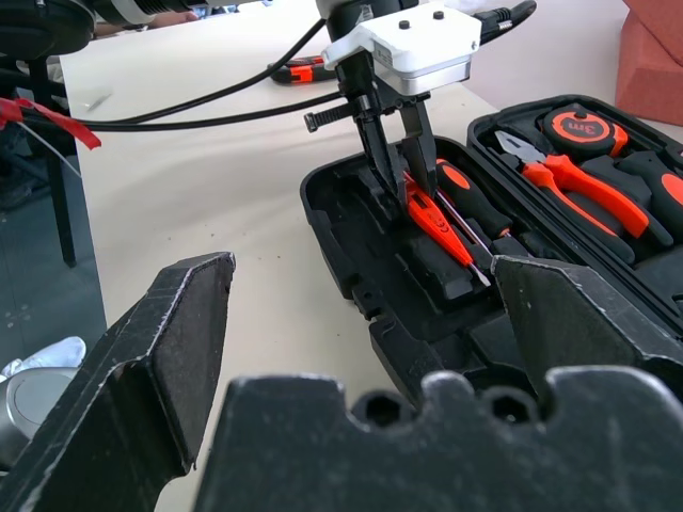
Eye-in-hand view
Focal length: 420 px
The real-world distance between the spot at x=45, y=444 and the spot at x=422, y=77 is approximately 19.4 cm.
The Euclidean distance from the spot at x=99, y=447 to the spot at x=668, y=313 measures 27.5 cm.
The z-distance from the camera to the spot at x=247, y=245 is 30.8 cm.
